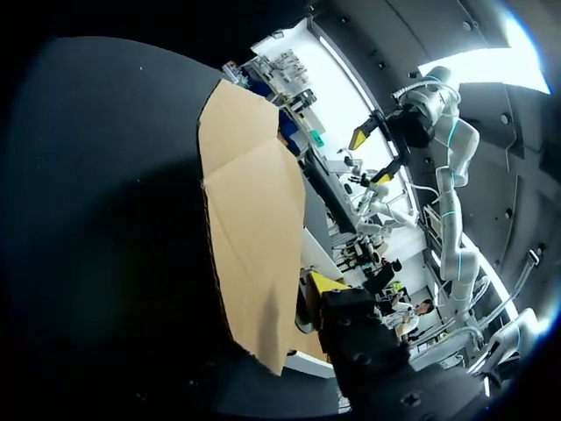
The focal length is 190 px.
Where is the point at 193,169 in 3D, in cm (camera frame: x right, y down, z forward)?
(-10.1, -4.2, 19.2)

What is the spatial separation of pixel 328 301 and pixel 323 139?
4807 millimetres

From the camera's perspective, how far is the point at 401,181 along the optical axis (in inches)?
176.47

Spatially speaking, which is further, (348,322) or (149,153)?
(149,153)

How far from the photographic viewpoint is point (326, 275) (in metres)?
0.328

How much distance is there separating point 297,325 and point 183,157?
24.3 centimetres

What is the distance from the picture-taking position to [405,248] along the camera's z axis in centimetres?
469.5

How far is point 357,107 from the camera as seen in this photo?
155.12 inches

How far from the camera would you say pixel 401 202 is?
4731mm

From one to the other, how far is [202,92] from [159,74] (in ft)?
0.378

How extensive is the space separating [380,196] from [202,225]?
1535 mm

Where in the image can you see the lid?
(251, 219)

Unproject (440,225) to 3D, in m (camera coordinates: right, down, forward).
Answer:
(4.234, 0.526, 3.580)

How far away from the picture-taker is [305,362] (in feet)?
0.404

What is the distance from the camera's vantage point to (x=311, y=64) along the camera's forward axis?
363.5 centimetres

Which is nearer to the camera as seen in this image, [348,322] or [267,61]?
[348,322]

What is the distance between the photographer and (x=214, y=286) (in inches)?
5.53

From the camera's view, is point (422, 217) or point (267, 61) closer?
point (267, 61)
